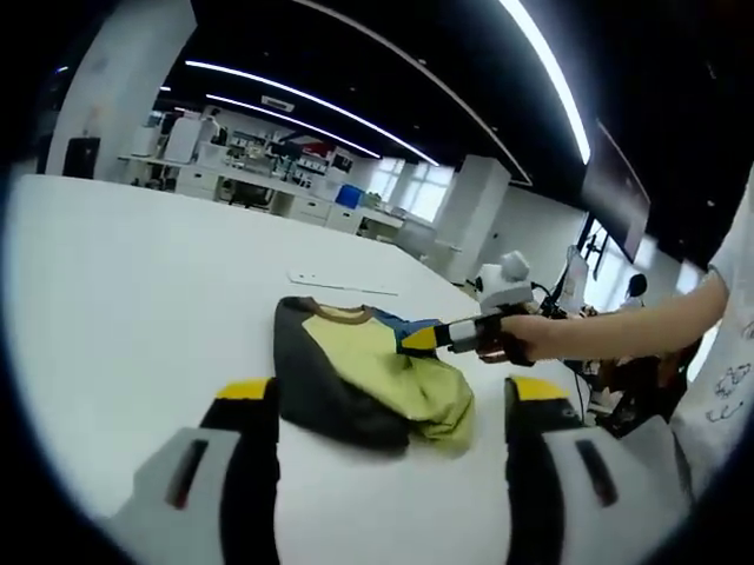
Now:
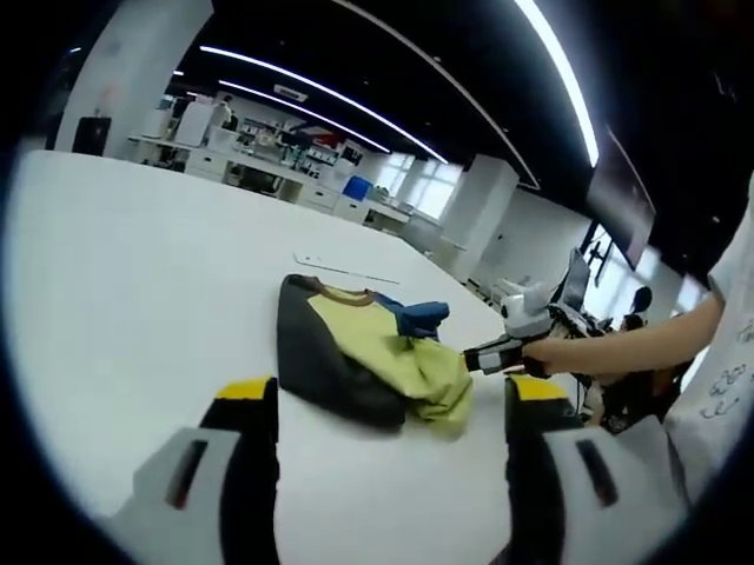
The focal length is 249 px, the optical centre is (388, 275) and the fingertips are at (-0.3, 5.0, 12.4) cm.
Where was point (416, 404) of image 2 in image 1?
[419, 425]
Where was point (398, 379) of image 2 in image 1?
[400, 402]
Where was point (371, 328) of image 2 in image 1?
[369, 348]
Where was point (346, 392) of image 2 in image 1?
[348, 420]
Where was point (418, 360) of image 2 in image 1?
[419, 380]
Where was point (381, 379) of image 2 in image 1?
[381, 403]
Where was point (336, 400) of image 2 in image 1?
[335, 426]
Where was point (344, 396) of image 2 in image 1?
[345, 423]
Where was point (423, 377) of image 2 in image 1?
[425, 397]
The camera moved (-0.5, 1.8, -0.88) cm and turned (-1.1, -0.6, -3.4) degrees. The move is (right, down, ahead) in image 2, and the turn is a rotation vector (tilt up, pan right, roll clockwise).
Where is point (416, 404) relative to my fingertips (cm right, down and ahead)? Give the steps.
Same point in image 1: (419, 425)
Lens distortion: too large to triangulate
Depth: about 26.0 cm
Right of the camera: about 3.2 cm
Down from the camera: about 15.0 cm
Offset = (right, down, depth) - fingertips = (3.2, 15.0, 26.0) - (-0.3, 5.0, 12.4) = (3.5, 10.0, 13.6) cm
Is that point where the fingertips would close? no
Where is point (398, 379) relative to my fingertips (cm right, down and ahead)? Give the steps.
Same point in image 1: (400, 402)
Lens distortion: too large to triangulate
Depth: about 25.4 cm
Right of the camera: about 1.1 cm
Down from the camera: about 11.3 cm
Offset = (right, down, depth) - fingertips = (1.1, 11.3, 25.4) - (-0.3, 5.0, 12.4) = (1.4, 6.3, 13.0) cm
Is that point where the fingertips would close? no
